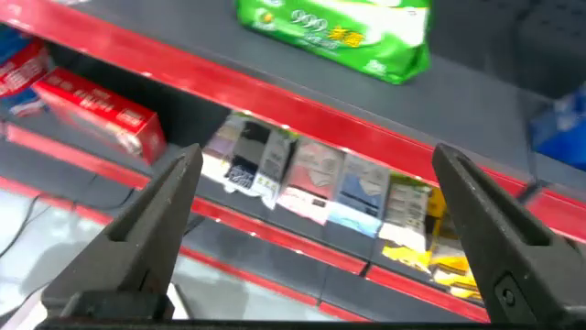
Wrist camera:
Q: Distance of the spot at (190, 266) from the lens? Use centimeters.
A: 106.2
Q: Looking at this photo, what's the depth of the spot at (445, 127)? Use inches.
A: 12.1
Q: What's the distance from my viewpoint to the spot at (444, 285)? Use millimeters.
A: 677
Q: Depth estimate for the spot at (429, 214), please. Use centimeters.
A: 73.4
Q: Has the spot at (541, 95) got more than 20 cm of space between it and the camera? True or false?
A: True.
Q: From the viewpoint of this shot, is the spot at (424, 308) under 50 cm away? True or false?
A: False.
